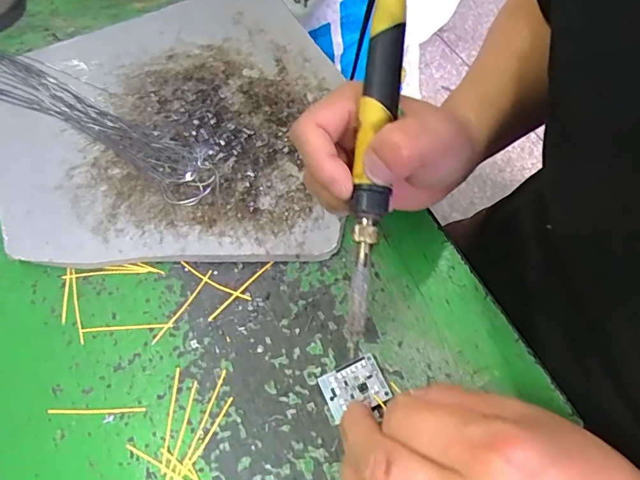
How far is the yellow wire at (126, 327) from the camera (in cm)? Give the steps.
Opposite edges: (82, 330), (172, 325)
Real span ≈ 5.3 cm
Span in the image = sqrt((172 - 82)^2 + (330 - 325)^2) = 90 px
Focal length ≈ 470 px
Distance = focal length * real span / span in the image = 470 * 5.3 / 90 = 27.7 cm
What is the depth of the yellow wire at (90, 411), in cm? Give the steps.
Opposite edges: (47, 412), (146, 409)
Real span ≈ 5.3 cm
Span in the image = sqrt((146 - 47)^2 + (412 - 409)^2) = 99 px
Distance = focal length * real span / span in the image = 470 * 5.3 / 99 = 25.2 cm
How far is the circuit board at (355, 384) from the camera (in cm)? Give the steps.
Opposite edges: (328, 407), (385, 379)
Real span ≈ 3.4 cm
Span in the image = sqrt((385 - 328)^2 + (407 - 379)^2) = 64 px
Distance = focal length * real span / span in the image = 470 * 3.4 / 64 = 25.0 cm
